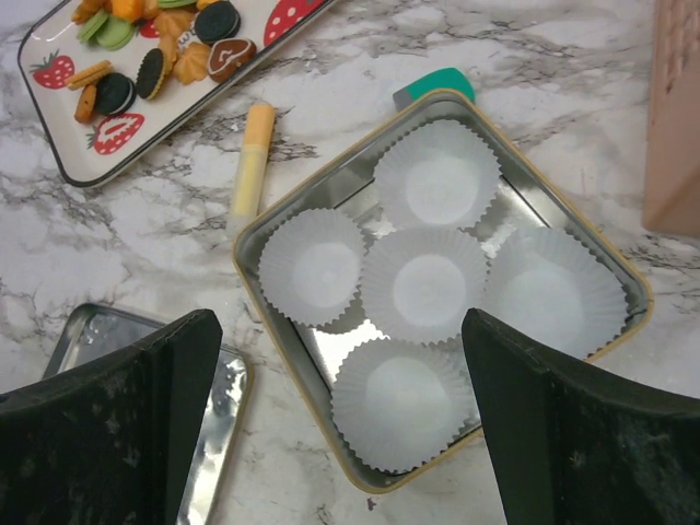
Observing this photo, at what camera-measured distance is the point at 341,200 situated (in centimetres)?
32.3

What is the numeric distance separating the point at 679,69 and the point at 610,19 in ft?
0.311

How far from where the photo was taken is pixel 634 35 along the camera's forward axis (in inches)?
11.98

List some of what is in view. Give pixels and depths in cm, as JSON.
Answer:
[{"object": "tin", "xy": [334, 191], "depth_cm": 30.8}]

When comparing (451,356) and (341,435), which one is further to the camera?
(451,356)

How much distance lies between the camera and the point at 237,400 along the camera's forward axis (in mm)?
306

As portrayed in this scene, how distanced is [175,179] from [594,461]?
39.1 cm

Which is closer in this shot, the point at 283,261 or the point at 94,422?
the point at 94,422

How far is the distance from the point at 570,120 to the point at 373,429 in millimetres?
250

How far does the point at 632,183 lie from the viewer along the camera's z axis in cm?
27.7

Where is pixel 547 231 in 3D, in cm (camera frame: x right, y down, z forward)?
(11.8, -2.1, 26.0)

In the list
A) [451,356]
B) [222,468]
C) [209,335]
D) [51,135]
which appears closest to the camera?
[209,335]

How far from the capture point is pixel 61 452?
71mm

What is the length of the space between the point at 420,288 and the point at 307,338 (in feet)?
0.286

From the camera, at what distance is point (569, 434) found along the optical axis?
2.95 inches

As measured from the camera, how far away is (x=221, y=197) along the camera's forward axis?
36.6 centimetres

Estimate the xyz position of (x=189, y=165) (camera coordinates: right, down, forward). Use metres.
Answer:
(-0.148, -0.090, 0.386)

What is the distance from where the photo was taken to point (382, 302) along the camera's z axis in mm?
284
